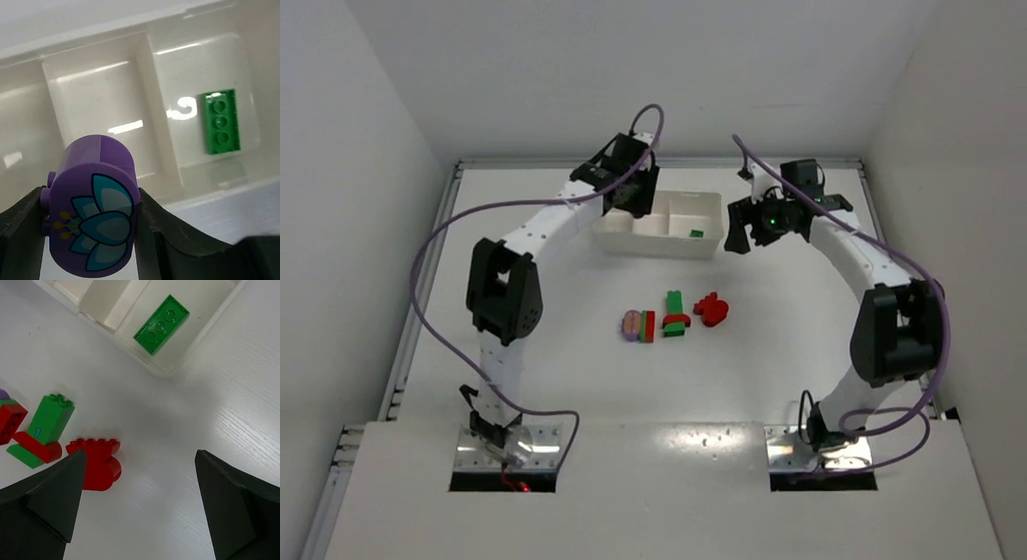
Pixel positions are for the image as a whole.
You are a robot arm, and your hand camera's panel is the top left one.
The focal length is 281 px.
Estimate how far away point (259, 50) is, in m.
0.267
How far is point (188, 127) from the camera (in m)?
0.293
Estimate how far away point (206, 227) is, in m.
0.308
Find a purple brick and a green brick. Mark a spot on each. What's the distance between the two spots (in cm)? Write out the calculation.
Purple brick: pixel (92, 201), depth ≈ 11.6 cm
Green brick: pixel (219, 121), depth ≈ 28.6 cm
Difference in the image plane ≈ 13.7 cm
Depth difference = 28.6 - 11.6 = 17.0 cm
Distance = √(difference in the image plane² + depth difference²) = √(13.7² + 17.0²) = 21.8 cm
